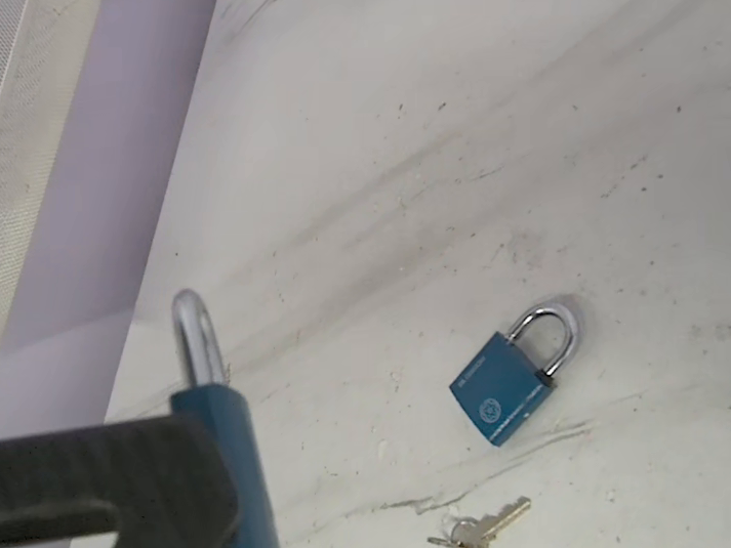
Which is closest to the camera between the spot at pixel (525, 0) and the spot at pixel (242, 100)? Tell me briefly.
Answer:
That would be the spot at pixel (525, 0).
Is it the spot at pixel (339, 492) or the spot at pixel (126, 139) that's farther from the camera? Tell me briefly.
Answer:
My answer is the spot at pixel (126, 139).
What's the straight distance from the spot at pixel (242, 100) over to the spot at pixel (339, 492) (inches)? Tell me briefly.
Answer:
Looks like 13.6 in.
